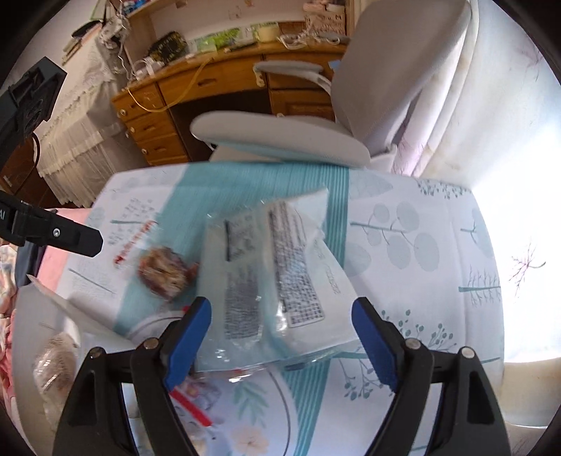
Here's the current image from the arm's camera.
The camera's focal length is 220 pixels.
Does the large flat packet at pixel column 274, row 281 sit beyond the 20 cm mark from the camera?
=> no
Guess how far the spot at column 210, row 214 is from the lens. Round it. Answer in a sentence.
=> The camera is separated from the spot at column 210, row 214 by 24 cm.
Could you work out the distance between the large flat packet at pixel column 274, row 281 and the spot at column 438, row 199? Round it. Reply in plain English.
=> Straight-line distance, the large flat packet at pixel column 274, row 281 to the spot at column 438, row 199: 23 cm.
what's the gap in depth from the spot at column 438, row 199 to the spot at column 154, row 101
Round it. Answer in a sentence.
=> Taking the spot at column 438, row 199 as the reference, the spot at column 154, row 101 is farther away by 49 cm.
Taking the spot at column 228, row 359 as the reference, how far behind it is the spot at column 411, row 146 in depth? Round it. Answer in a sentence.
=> The range offset of the spot at column 411, row 146 beyond the spot at column 228, row 359 is 28 cm.
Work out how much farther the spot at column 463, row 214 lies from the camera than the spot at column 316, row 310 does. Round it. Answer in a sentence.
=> The depth of the spot at column 463, row 214 exceeds that of the spot at column 316, row 310 by 7 cm.
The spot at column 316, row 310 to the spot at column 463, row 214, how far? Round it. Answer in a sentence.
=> The 3D distance between the spot at column 316, row 310 and the spot at column 463, row 214 comes to 24 cm.
